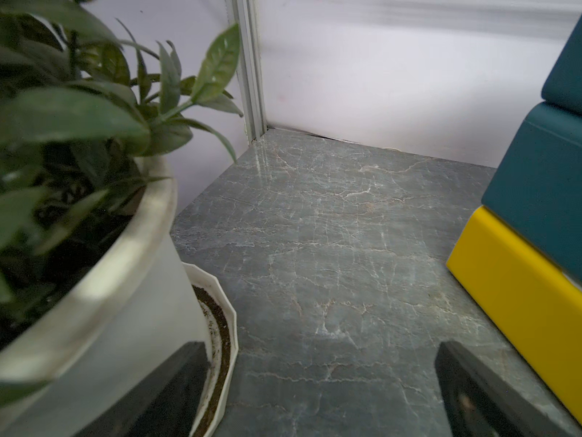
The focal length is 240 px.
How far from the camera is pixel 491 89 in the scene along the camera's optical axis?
0.323m

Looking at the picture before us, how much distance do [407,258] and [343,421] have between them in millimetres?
150

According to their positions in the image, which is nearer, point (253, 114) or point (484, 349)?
point (484, 349)

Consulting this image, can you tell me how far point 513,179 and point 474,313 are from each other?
11.4cm

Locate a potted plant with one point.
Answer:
(77, 189)

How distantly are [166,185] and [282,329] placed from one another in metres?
0.147

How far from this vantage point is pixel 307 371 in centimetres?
18.1

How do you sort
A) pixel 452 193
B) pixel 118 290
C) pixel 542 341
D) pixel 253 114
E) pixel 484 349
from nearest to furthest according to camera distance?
pixel 118 290, pixel 542 341, pixel 484 349, pixel 452 193, pixel 253 114

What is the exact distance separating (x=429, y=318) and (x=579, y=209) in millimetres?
124

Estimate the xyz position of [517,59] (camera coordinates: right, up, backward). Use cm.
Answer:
(30.6, 20.1, -29.6)

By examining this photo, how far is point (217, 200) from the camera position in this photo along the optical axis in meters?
0.331

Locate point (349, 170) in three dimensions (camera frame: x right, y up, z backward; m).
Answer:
(0.091, 0.068, -0.365)

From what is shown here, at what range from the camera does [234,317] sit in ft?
0.633

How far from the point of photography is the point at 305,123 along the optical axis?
0.464m

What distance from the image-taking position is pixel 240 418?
166 millimetres

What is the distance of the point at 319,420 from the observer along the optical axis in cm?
16.1

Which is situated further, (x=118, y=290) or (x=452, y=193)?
(x=452, y=193)

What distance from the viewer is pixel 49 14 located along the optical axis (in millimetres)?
67
